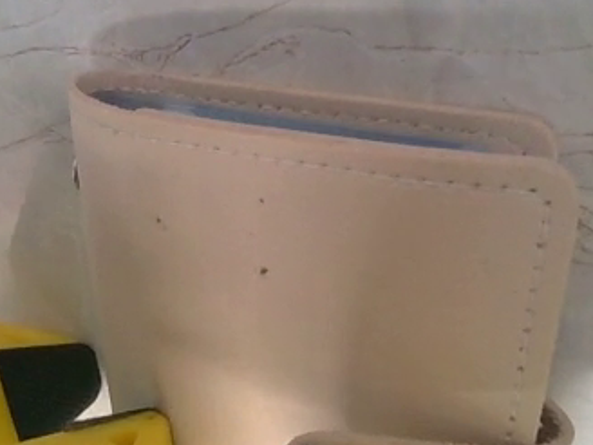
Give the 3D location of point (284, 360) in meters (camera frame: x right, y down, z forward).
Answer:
(-0.002, 0.021, 0.109)

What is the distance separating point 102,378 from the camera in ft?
0.508

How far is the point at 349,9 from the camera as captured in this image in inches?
3.88

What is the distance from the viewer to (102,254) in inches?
4.83

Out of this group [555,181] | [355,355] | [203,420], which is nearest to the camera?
[555,181]

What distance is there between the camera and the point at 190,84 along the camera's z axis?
113 mm

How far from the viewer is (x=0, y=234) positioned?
14.8 centimetres

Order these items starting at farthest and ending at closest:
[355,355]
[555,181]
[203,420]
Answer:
[203,420] → [355,355] → [555,181]

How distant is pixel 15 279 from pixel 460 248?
104 millimetres

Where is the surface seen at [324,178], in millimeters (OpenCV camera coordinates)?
(4, -6, 93)

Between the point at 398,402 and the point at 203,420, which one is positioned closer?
the point at 398,402

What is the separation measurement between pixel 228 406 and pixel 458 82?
64 millimetres

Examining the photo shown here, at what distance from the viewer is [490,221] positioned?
0.279 feet

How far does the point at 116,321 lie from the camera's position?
0.422ft

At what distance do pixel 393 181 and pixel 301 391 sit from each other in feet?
0.128

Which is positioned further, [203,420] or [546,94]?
[203,420]

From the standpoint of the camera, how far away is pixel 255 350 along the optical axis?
0.111 meters

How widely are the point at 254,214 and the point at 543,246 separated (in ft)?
0.128

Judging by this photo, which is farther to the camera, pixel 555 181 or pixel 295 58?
pixel 295 58

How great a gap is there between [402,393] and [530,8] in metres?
0.054

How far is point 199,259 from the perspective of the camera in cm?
11.0

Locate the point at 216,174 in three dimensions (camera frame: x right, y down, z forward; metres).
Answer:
(-0.011, -0.007, 0.102)
